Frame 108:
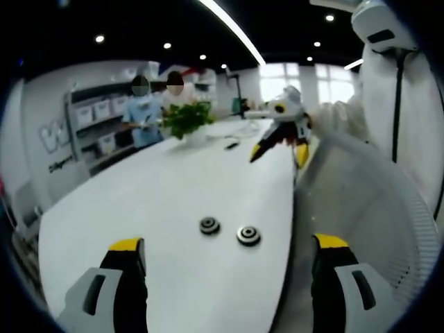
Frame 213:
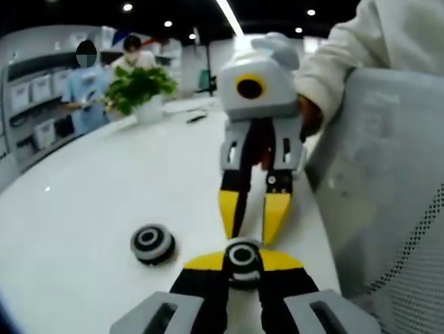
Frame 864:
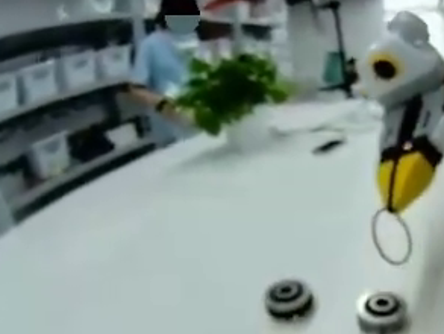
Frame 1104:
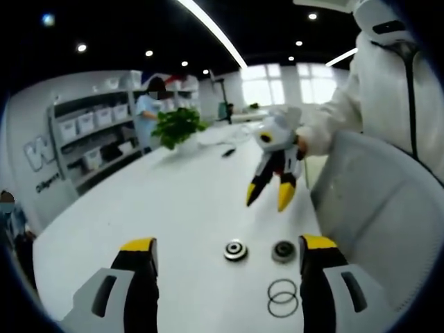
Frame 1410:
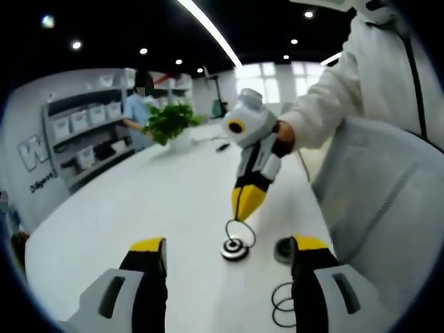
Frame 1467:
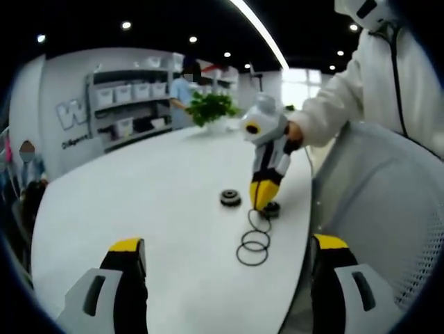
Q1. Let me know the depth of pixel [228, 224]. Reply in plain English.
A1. The z-distance from the camera to pixel [228, 224] is 24.0 centimetres.

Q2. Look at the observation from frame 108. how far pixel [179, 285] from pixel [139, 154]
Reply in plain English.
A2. The actual distance between pixel [179, 285] and pixel [139, 154] is close to 111.3 centimetres.

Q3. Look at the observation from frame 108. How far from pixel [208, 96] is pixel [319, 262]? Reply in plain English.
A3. The vector from pixel [319, 262] to pixel [208, 96] has a length of 470.3 centimetres.

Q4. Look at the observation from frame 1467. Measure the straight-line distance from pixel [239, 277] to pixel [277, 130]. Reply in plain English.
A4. The vector from pixel [239, 277] to pixel [277, 130] has a length of 22.9 centimetres.

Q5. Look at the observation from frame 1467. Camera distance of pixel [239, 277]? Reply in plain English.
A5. The camera sees pixel [239, 277] at a depth of 14.9 centimetres.

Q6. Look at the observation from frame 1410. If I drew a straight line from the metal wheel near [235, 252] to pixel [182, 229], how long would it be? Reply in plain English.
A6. The real-world distance between the metal wheel near [235, 252] and pixel [182, 229] is approximately 12.9 centimetres.

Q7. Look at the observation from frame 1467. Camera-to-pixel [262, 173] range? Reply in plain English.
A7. The range from the camera to pixel [262, 173] is 25.5 centimetres.

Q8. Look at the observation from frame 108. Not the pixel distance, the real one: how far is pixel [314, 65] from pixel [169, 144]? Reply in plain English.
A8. The distance separating pixel [314, 65] and pixel [169, 144] is roughly 506.9 centimetres.

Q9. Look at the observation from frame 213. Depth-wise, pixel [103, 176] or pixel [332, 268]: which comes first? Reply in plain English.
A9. Looking at pixel [103, 176] and pixel [332, 268], the camera sits closer to pixel [332, 268].

